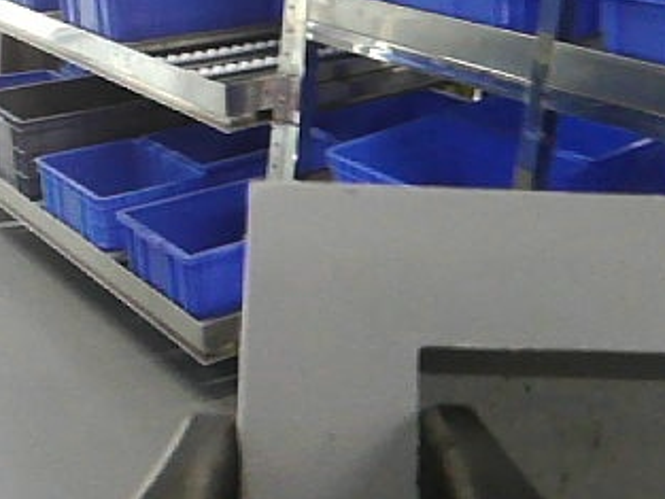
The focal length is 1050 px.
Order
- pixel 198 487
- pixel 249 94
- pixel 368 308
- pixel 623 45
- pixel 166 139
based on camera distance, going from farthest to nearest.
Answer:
pixel 166 139, pixel 249 94, pixel 623 45, pixel 368 308, pixel 198 487

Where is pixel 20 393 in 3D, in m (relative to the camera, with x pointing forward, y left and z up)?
(2.368, 0.700, -0.325)

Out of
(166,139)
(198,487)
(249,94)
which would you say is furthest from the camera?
(166,139)

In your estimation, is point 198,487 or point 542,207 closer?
point 198,487

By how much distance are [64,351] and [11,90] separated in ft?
3.151

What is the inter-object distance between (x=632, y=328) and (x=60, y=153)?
113.69 inches

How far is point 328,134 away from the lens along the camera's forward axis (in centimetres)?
219.8

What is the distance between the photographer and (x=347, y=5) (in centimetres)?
197.6

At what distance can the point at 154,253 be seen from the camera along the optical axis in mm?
2406

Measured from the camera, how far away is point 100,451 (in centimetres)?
217.7

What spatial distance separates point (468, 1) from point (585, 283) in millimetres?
1656

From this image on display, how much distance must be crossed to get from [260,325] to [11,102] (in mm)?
3172

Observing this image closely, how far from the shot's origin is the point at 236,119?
85.91 inches

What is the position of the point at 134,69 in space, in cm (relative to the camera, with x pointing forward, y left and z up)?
(241.5, 45.6, 41.7)

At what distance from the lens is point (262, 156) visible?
9.413 feet

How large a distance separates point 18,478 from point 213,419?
2071mm

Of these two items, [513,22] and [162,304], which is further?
[162,304]

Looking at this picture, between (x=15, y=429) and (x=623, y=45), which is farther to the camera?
(x=15, y=429)

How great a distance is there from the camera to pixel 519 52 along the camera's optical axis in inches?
64.94

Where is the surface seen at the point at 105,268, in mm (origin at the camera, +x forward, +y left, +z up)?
(2617, 566, -49)

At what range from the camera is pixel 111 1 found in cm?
241.8

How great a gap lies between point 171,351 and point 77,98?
0.975m

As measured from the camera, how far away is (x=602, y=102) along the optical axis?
1.538m
